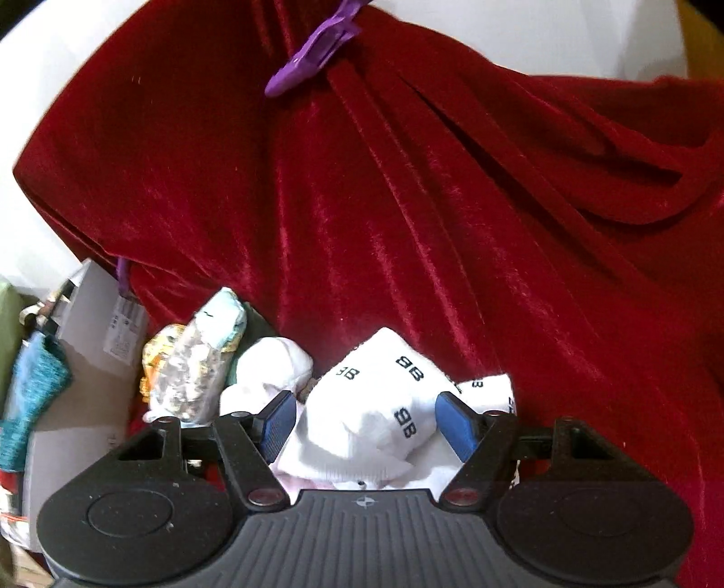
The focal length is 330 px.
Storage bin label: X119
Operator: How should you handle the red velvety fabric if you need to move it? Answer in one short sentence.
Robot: Pinch a fold gently and lift slowly so that you don't pull it loose or drag other items along.
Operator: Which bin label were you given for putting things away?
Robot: Bin X119
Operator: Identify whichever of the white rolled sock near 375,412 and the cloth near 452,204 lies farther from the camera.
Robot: Of the white rolled sock near 375,412 and the cloth near 452,204, the one farther from the camera is the cloth.
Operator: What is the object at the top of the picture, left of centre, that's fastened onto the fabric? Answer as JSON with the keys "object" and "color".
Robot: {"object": "clip", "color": "purple"}
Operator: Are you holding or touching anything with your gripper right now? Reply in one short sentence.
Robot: A white fabric bundle with black lettering sits between your blue-padded fingers, though it isn't clear whether they are gripping it.
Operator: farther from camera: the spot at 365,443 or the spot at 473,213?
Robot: Between the spot at 365,443 and the spot at 473,213, the object deeper in the scene is the spot at 473,213.
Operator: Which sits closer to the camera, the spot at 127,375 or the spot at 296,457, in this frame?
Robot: Looking at the spot at 127,375 and the spot at 296,457, the camera sits closer to the spot at 296,457.
